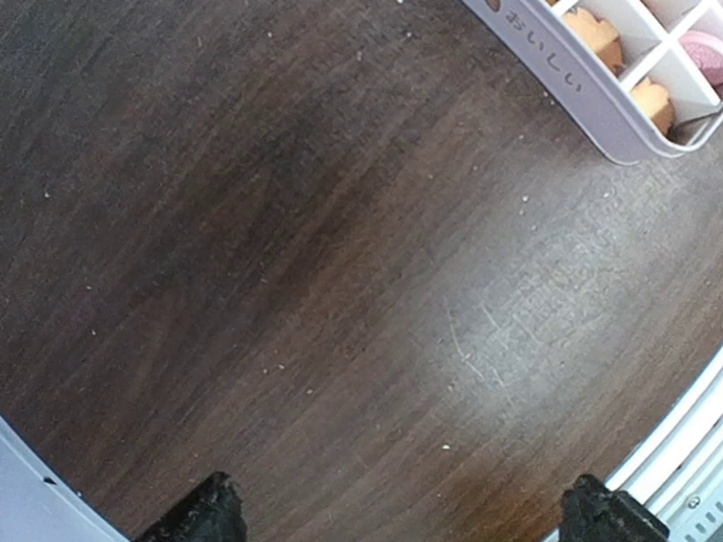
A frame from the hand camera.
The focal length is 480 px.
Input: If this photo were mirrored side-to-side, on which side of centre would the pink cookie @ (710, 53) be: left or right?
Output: left
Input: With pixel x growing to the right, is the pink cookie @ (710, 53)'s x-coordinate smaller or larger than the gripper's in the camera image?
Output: larger
